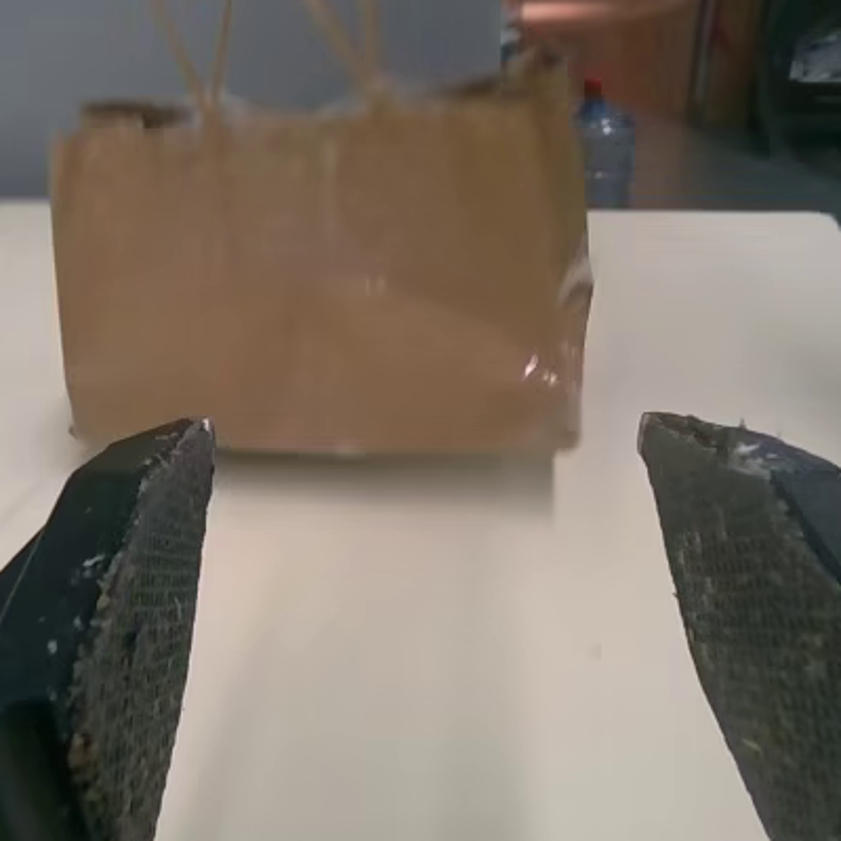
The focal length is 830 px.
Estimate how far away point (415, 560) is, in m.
0.302
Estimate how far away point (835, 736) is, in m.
0.064
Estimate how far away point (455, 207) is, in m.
0.291
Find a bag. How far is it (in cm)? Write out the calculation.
Location: (326, 280)
Edge pixels: (53, 154), (581, 160)
Size in pixels = √((581 - 53)² + (160 - 154)²) = 528 px
Physical size ≈ 19.9 cm
Distance = focal length × physical size / size in pixels = 830 × 19.9 / 528 = 31.3 cm
